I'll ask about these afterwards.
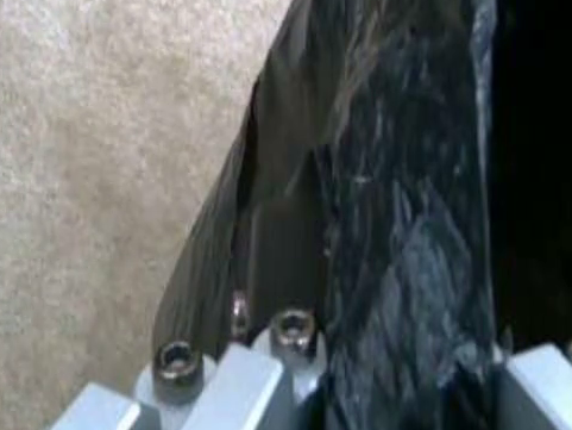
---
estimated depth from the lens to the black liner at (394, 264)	3.3 inches.
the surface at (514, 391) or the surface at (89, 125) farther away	The surface at (89, 125).
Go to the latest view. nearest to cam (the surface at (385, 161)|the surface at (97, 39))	The surface at (385, 161).
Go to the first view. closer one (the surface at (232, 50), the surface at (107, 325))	The surface at (107, 325).
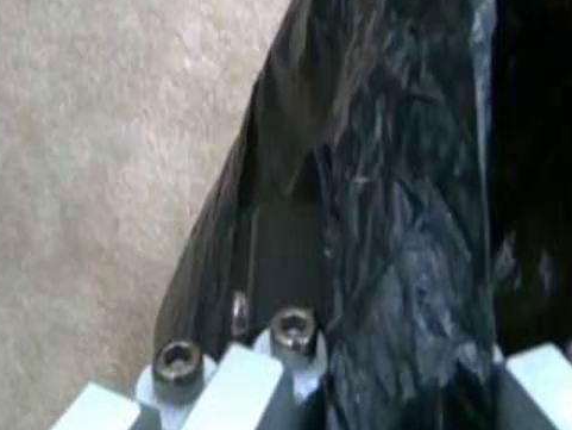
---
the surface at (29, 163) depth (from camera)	17.6 inches.
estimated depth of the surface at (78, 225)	17.6 inches.
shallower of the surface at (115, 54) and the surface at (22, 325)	The surface at (22, 325).
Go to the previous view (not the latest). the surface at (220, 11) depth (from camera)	20.0 inches.
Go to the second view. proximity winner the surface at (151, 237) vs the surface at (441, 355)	The surface at (441, 355).
